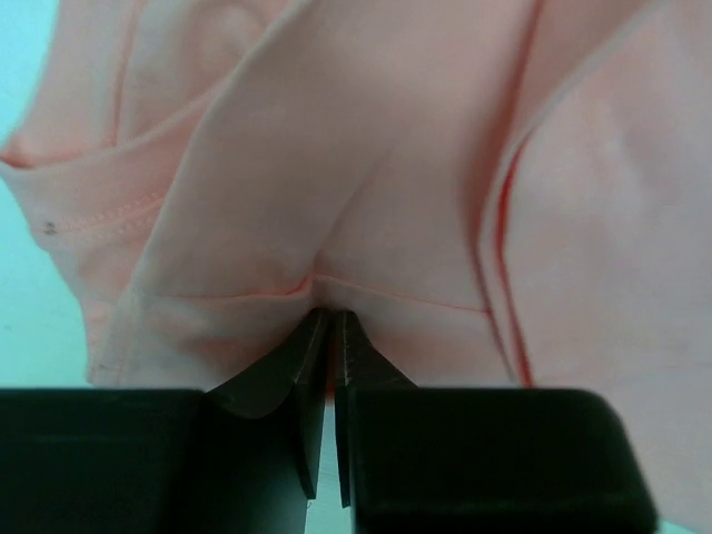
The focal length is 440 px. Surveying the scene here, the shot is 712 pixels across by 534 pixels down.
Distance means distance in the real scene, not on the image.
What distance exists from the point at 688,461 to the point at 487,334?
8.7 centimetres

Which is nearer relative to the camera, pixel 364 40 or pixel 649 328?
pixel 364 40

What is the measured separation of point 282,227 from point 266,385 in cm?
5.6

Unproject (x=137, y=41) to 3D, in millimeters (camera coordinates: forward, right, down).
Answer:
(113, -55, -60)

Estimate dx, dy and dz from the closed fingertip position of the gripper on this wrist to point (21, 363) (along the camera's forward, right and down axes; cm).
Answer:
(2.1, -12.4, 2.0)

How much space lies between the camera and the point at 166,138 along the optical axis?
122mm

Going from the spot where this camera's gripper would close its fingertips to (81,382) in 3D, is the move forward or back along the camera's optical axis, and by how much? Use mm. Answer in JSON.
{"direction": "forward", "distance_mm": 23}

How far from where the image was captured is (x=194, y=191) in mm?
122

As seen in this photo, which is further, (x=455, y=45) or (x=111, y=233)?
(x=111, y=233)

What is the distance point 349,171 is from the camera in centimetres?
12.1

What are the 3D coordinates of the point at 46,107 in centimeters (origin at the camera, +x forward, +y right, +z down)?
(12.3, -8.6, -4.7)

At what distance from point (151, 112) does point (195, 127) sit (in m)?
0.013

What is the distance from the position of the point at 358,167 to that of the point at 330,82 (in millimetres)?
23

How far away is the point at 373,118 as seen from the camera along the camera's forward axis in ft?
0.377

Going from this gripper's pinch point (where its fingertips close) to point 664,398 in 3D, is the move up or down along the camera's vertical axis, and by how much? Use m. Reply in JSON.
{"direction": "down", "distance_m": 0.025}

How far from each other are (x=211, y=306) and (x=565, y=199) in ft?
0.348

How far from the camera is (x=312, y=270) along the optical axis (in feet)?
0.441

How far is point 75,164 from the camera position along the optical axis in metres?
0.126

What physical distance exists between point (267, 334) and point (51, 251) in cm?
7.3

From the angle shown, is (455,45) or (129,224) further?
(129,224)

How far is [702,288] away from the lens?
0.125 metres

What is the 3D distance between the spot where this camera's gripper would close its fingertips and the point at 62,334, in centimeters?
10.3

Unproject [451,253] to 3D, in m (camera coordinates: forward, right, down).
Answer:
(0.128, 0.030, -0.005)

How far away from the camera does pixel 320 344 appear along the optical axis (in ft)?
0.364

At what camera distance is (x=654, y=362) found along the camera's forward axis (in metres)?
0.136
